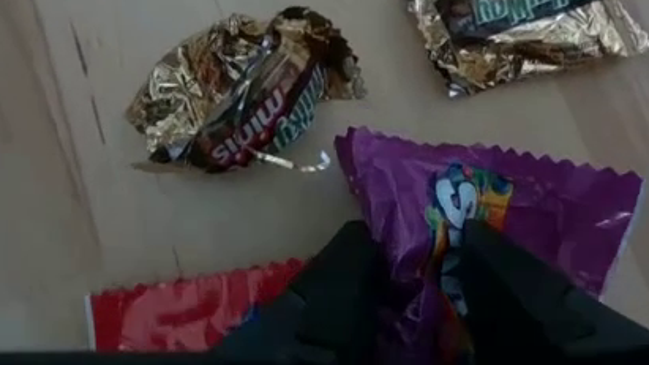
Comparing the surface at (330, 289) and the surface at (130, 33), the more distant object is the surface at (130, 33).
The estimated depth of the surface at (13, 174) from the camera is 114 millimetres.
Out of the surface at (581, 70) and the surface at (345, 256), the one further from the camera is the surface at (581, 70).
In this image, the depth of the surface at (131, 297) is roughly 108 millimetres.
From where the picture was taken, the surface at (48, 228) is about 114 millimetres away.
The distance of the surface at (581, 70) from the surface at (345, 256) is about 77 millimetres.
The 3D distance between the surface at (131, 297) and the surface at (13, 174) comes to 38 millimetres.
